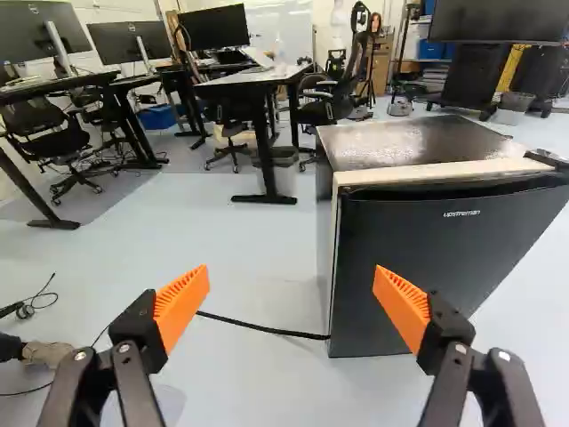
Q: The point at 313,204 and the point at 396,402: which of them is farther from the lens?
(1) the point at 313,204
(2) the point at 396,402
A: 1
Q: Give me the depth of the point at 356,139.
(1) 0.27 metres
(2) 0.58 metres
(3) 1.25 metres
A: 2
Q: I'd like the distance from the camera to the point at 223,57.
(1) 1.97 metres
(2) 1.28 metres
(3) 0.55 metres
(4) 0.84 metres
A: 1
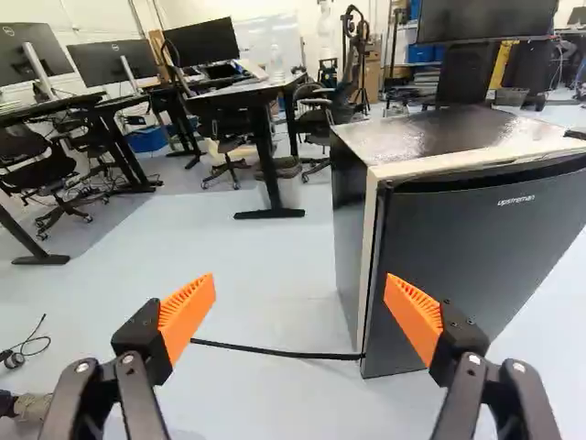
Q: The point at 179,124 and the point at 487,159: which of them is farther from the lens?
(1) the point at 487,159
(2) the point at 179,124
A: 2
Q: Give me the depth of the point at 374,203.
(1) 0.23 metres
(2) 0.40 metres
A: 2
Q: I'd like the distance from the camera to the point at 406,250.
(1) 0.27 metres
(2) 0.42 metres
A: 2
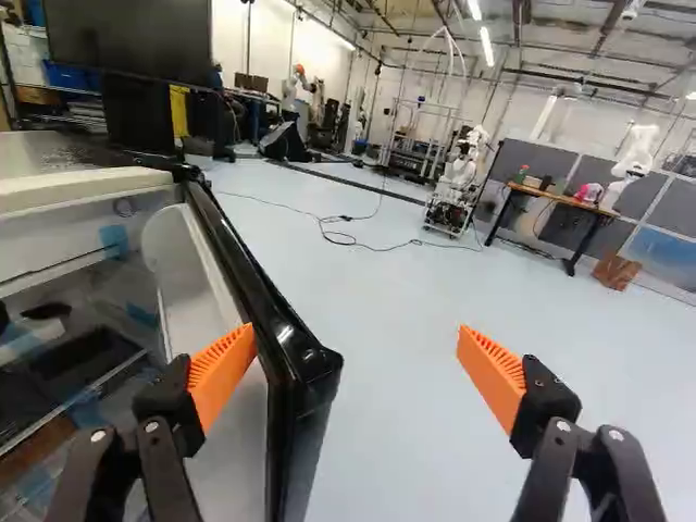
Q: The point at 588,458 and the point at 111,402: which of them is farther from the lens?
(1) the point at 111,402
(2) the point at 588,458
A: 1
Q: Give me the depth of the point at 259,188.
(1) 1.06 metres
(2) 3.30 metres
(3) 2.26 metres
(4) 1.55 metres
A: 2
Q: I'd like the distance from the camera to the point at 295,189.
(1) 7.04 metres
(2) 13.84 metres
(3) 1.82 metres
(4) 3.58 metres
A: 4
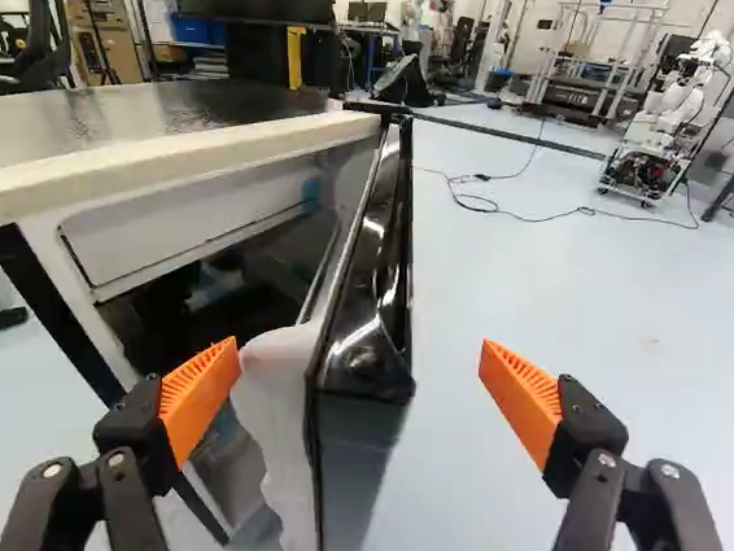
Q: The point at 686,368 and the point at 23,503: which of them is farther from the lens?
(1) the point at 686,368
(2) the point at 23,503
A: 1
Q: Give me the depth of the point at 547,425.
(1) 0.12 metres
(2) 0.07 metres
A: 1
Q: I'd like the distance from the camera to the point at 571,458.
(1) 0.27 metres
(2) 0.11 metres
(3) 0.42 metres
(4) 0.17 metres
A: 2
